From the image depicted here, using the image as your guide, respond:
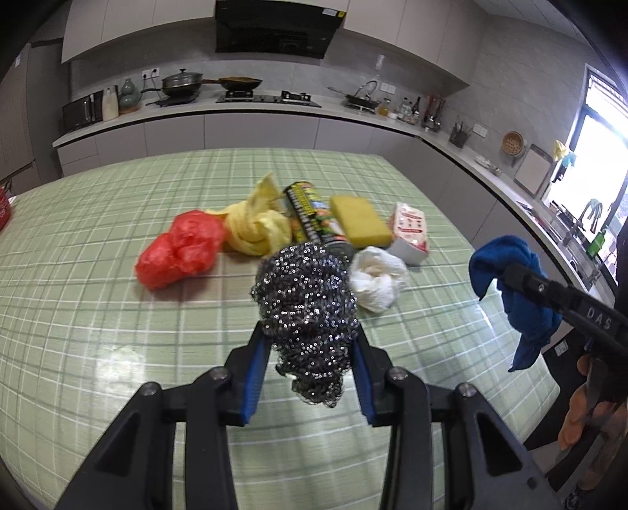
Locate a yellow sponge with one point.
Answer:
[359,222]

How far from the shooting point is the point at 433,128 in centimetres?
188.5

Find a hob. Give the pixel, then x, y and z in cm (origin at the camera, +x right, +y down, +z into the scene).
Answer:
[251, 94], at (-40.4, -125.8, 137.3)

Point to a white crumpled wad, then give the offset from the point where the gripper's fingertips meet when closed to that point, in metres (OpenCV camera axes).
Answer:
(377, 283), offset (0.069, -0.020, 0.096)

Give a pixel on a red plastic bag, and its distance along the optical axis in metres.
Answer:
[181, 247], 0.195 metres

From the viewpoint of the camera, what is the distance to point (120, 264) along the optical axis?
0.221m

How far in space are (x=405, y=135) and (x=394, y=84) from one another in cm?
68.5

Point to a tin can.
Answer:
(310, 216)

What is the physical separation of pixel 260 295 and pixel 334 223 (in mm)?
164

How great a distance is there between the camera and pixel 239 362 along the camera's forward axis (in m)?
0.085

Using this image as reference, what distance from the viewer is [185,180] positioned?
1.193ft

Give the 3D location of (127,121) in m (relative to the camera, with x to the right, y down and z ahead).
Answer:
(-1.197, -0.979, 1.025)

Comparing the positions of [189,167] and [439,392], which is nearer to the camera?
[439,392]

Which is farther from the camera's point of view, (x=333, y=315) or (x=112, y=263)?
(x=112, y=263)

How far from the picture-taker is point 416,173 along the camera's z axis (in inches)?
68.02

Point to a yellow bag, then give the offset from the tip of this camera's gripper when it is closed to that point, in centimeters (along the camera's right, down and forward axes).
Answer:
(255, 228), offset (-5.3, -7.6, 11.2)

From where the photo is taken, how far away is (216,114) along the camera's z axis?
121.3 centimetres

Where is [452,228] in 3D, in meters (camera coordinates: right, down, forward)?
(0.282, -0.077, 0.400)

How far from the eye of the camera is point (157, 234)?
0.867 feet

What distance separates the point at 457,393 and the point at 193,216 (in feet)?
0.791

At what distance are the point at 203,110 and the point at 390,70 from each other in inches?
66.94

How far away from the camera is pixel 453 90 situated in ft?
5.142
